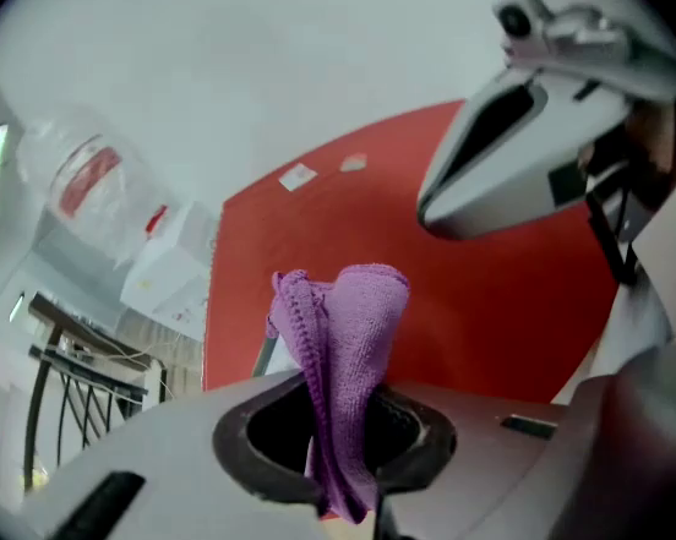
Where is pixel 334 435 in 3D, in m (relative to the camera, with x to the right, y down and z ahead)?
(-0.001, 0.072, 0.064)

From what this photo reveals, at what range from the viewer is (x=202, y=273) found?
1.332ft

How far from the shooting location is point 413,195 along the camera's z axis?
292 mm

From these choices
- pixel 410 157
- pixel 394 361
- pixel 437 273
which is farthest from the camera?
pixel 410 157

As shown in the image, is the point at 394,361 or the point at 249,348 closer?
the point at 394,361

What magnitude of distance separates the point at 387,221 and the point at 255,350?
0.260 metres

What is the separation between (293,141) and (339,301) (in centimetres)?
67.2

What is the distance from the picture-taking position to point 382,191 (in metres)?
0.323

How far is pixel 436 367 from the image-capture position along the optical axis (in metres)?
0.144

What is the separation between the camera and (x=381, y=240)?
255 mm

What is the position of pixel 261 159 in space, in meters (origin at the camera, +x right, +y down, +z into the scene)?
(-0.258, -0.381, 0.555)

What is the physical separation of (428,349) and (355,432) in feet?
0.396

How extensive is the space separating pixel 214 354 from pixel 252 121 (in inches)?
25.60

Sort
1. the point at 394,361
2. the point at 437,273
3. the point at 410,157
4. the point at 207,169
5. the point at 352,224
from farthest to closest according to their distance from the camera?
the point at 207,169 > the point at 410,157 > the point at 352,224 > the point at 437,273 > the point at 394,361

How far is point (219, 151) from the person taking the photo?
1.570 feet

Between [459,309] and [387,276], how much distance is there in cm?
12.8

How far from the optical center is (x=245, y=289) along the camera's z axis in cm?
28.1

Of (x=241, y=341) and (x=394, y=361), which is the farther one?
(x=241, y=341)

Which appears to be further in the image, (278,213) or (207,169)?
(207,169)

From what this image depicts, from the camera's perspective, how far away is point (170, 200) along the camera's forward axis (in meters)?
0.437

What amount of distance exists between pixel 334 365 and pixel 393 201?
0.288m

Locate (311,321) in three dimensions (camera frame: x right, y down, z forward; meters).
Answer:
(-0.012, 0.024, 0.082)

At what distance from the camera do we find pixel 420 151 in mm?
377
